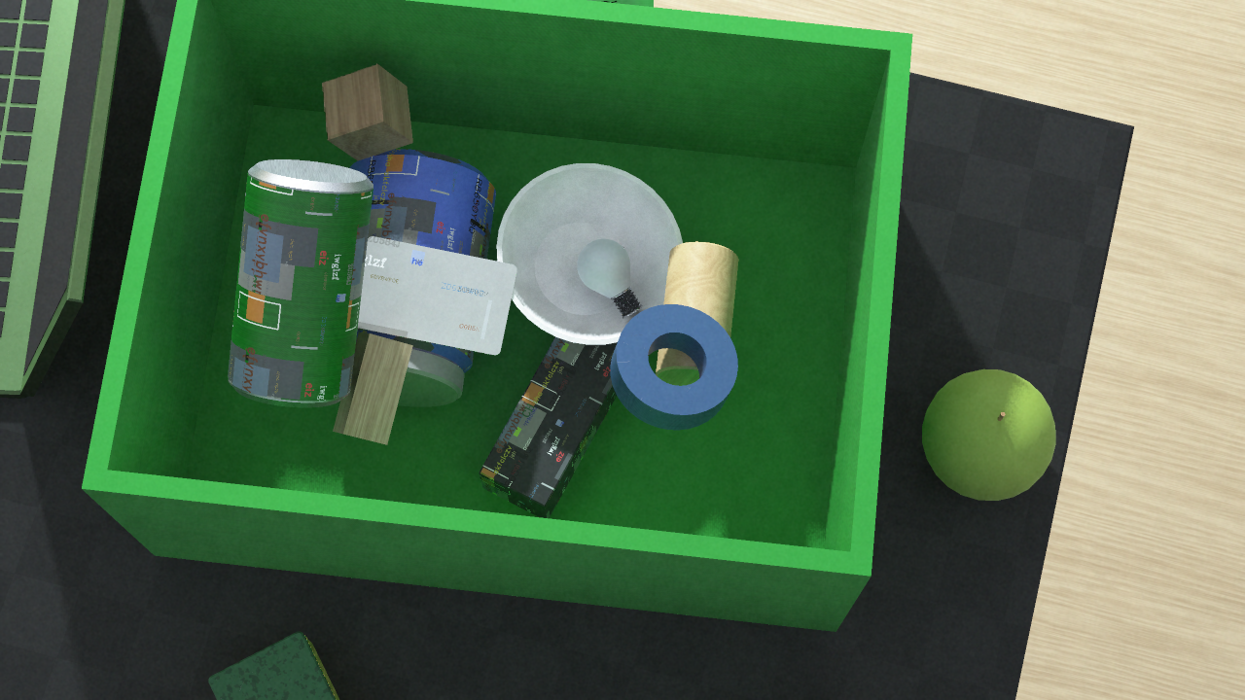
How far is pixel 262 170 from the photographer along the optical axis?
1.055 m

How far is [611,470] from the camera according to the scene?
120.3 centimetres

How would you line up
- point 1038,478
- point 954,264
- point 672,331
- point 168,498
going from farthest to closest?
point 954,264, point 1038,478, point 672,331, point 168,498

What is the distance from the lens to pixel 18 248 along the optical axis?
1.233m

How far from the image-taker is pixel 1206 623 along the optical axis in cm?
210.7

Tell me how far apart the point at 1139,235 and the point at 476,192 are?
1.241m

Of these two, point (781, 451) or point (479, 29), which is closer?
point (479, 29)

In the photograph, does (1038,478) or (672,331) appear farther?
(1038,478)

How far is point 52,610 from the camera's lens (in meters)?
1.180

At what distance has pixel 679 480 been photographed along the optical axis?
1.201 m

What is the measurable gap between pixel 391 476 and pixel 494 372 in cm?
8.8

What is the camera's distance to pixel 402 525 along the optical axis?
40.36 inches

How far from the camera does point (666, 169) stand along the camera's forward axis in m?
1.259

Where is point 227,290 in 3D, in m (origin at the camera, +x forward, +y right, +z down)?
(1.235, -0.240, -0.036)

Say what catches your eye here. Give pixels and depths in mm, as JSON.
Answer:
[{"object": "cube", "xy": [367, 112], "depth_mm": 1141}, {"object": "bowl", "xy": [562, 232], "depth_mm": 1192}]

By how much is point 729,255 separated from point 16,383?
43.2cm

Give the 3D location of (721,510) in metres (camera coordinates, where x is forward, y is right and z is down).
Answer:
(1.196, 0.058, 0.095)

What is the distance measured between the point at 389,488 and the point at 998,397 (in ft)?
1.173
